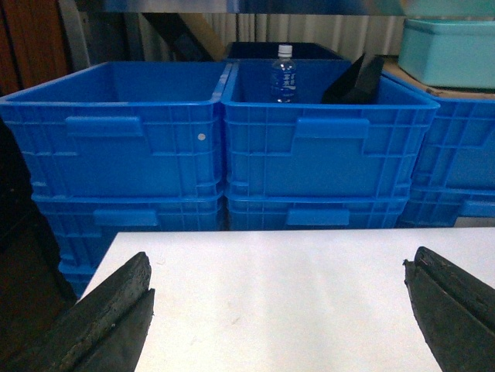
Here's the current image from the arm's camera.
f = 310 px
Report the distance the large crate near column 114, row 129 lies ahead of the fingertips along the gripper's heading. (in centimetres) Approx. 34.6 cm.
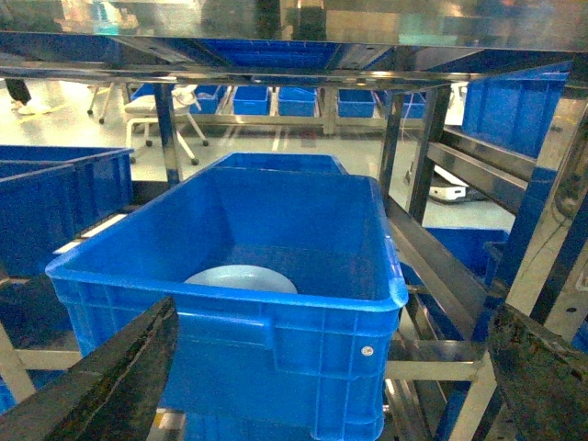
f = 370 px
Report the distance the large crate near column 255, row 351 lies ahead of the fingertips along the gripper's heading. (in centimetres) Approx. 14.6 cm.
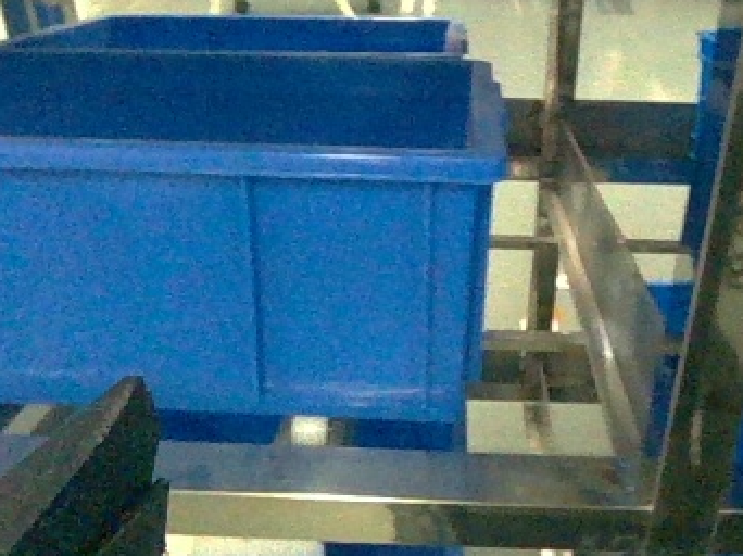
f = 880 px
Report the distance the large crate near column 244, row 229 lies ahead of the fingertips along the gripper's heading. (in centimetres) Approx. 32.9 cm.
